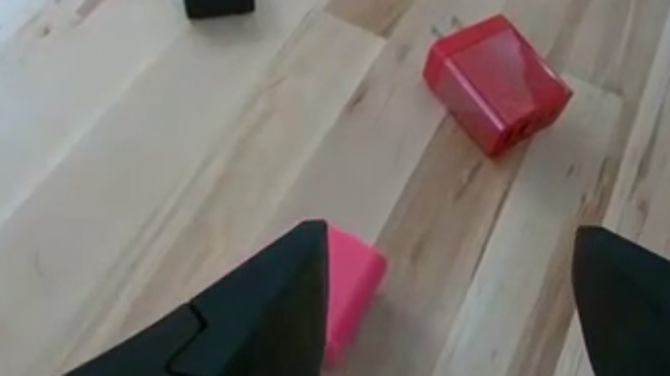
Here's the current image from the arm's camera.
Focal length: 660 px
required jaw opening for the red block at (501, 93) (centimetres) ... 6.1
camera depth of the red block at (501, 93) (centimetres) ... 30.1
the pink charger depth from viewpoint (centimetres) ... 23.9
